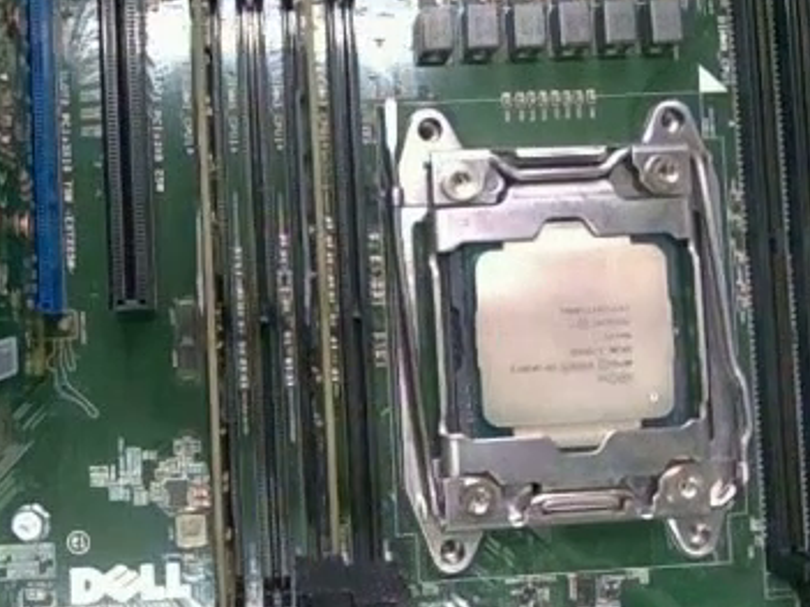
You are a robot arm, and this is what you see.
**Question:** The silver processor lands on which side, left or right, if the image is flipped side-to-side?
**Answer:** left

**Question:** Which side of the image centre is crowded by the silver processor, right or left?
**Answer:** right

